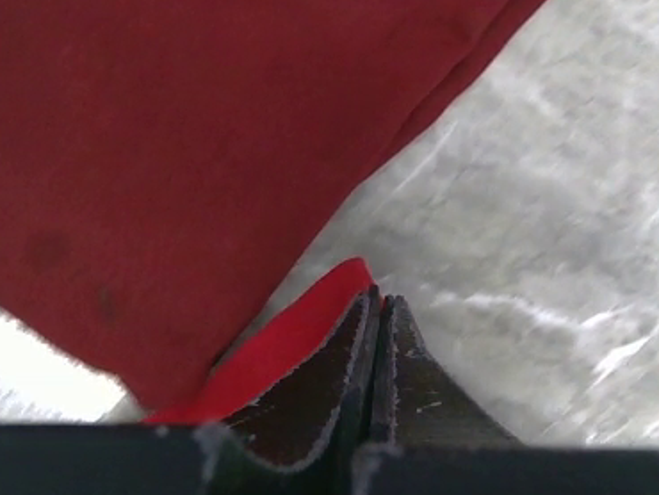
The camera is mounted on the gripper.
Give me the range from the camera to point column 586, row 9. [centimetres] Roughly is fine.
Around 21 cm
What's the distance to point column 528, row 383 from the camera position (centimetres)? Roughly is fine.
Around 23 cm
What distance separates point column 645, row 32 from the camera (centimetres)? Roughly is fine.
Around 21 cm
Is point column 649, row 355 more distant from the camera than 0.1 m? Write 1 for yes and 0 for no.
1
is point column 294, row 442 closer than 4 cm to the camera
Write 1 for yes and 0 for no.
0
